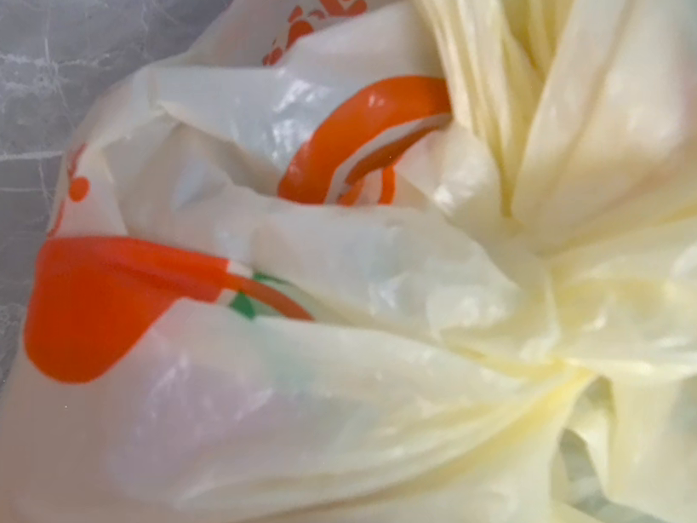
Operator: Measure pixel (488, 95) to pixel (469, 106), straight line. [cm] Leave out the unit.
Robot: 0.3
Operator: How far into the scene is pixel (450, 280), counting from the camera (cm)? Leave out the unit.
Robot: 7.4
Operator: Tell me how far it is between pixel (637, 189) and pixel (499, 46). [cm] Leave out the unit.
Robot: 2.7
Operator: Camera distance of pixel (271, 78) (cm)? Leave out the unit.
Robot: 9.2
